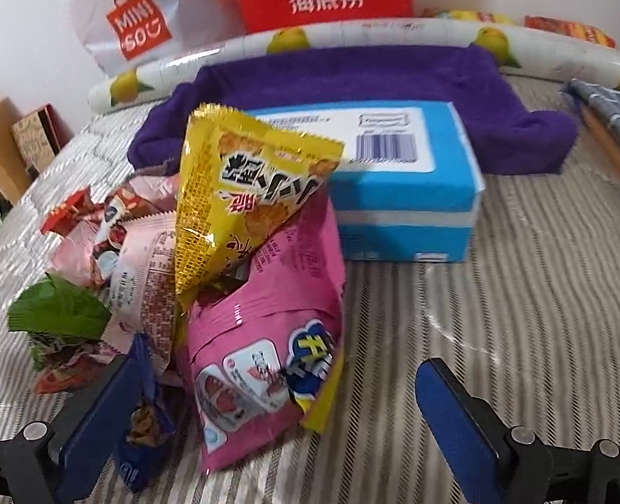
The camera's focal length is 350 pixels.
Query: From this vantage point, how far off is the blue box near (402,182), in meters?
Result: Looks like 0.153 meters.
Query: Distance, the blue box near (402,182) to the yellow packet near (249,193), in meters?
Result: Close to 0.069 meters.
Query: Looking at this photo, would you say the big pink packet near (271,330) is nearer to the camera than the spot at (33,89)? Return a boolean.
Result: True
